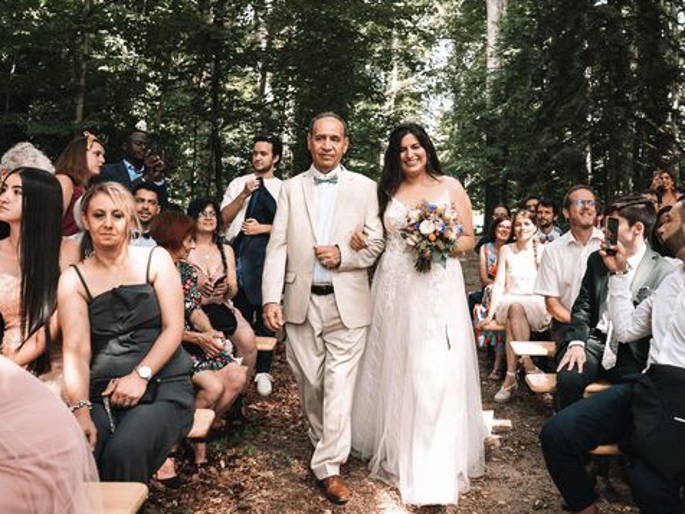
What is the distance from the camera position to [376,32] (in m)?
12.2

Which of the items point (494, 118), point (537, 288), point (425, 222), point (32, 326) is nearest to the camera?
point (32, 326)

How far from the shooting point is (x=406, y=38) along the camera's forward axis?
12281 mm

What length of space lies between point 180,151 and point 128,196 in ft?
35.7

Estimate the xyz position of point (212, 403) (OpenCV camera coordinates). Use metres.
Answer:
(-1.00, 1.12, 4.71)

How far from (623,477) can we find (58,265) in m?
4.28

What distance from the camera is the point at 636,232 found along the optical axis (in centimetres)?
412

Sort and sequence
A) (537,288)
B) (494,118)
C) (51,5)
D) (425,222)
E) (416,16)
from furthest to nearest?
(494,118) > (416,16) > (51,5) > (537,288) > (425,222)

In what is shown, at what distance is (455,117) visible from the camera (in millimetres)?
21423

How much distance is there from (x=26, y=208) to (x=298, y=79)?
8793 mm

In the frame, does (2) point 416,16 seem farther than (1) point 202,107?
Yes

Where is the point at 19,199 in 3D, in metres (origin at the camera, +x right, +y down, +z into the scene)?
(-1.96, -0.35, 3.74)

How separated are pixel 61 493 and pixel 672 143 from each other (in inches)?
491

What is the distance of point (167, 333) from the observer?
3.58 meters

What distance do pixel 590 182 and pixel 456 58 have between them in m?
18.2

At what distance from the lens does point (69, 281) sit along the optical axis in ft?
11.5

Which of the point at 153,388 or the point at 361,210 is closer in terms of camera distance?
the point at 153,388

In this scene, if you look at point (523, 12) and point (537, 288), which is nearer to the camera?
point (537, 288)

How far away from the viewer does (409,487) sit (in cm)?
418

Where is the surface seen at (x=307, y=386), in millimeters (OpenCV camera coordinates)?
(-261, 972, 4572)

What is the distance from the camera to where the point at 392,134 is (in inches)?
183

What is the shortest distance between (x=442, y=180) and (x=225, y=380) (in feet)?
7.61

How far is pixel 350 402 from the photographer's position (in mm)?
4365
